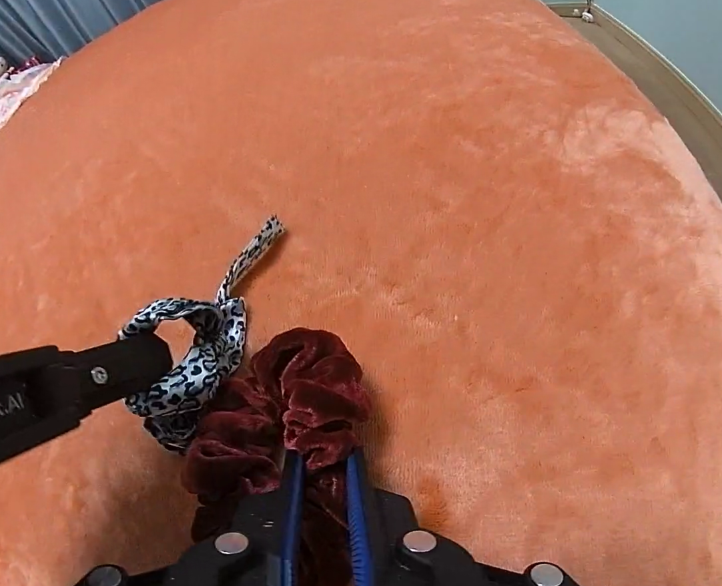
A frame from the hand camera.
Between the point at (518, 129) and the point at (271, 22), the one that comes first in depth is the point at (518, 129).
Along the optical axis, the point at (84, 236) is offset behind the point at (31, 575) by 5.6 in.
Straight-line distance, the point at (397, 177) to the point at (84, 236): 9.1 in.
The point at (318, 531) has a depth from the camera of 4.0 in.
The z-distance from the camera to the point at (388, 436) is 5.1 in.
The distance separating the point at (271, 22) and the point at (388, 436) is roughly 19.5 in.
From the look of it, the point at (397, 177) is 7.8 in from the camera.
